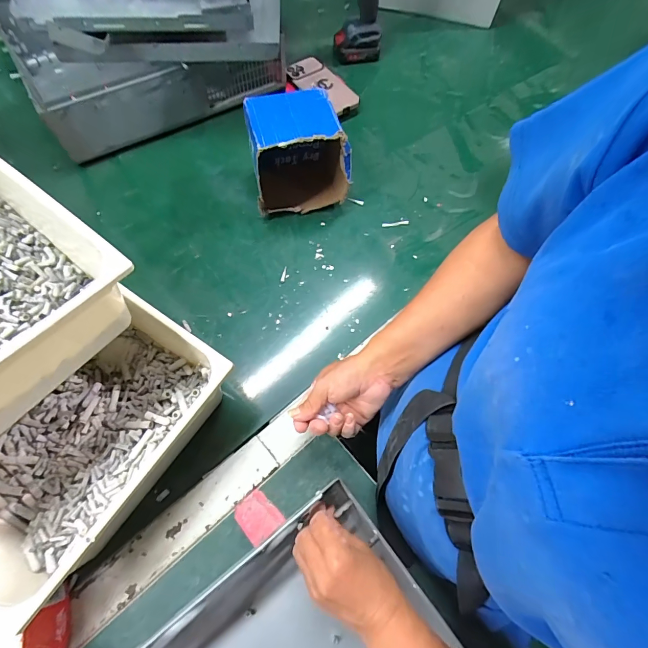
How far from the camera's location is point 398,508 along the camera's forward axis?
0.371m

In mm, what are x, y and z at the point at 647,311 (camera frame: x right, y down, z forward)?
(136, -5, 154)

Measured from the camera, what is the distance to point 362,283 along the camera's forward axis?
563 millimetres

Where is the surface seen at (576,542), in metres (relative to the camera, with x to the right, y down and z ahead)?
(0.111, 0.096, 0.161)

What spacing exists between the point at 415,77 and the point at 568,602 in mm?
826

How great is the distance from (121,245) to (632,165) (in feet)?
2.007

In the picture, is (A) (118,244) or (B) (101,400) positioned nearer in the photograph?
(B) (101,400)

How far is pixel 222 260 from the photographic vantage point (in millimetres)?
567

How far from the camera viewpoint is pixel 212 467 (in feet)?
1.490

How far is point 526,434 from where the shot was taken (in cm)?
18.7

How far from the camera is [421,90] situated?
2.327ft

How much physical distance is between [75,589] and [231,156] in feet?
2.073

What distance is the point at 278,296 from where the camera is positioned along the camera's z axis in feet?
1.806

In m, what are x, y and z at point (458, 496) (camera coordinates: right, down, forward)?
(0.106, 0.136, 0.289)

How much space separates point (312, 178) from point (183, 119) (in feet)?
0.814

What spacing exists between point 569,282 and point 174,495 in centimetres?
45.3

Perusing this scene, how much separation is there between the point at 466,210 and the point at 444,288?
1.105 ft

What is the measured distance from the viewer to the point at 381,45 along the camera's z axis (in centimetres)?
72.9

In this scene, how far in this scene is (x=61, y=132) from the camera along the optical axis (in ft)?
1.837

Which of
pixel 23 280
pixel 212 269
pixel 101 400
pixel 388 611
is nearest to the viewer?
pixel 388 611

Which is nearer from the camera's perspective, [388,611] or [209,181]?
[388,611]

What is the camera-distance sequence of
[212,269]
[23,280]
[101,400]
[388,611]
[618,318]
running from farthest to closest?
[212,269], [101,400], [23,280], [388,611], [618,318]

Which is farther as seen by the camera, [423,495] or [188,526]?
[188,526]
